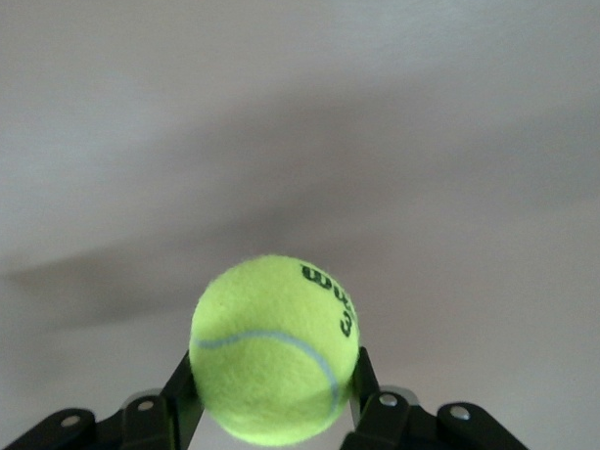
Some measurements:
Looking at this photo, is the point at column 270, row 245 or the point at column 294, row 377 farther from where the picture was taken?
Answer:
The point at column 270, row 245
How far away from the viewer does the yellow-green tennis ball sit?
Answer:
Approx. 4.7 inches
